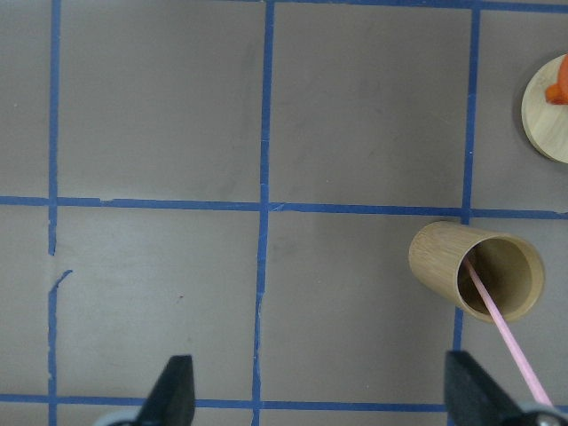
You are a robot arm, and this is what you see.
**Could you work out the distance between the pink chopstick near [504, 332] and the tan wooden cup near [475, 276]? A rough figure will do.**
67 mm

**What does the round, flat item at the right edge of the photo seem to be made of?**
Light-coloured wood

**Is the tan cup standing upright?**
No, it's on its side

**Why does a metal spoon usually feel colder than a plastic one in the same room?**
Metal conducts heat away from your hand faster than plastic does.

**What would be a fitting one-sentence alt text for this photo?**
A tan cup lies on its side on a grey surface marked with blue lines, with a pink stick poking out of it.

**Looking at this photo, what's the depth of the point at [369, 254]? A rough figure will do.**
486 mm

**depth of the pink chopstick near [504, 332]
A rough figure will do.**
349 mm

